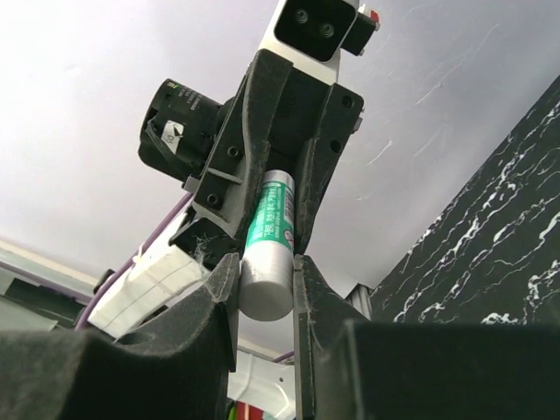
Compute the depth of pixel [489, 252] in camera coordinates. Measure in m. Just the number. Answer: 0.552
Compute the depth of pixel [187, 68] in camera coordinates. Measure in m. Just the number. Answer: 0.653
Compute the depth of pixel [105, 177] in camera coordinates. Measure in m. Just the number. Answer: 0.754
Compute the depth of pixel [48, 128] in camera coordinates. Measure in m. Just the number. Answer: 0.713
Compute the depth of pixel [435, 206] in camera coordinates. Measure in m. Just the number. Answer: 0.724
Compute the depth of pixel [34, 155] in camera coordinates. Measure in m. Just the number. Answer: 0.739
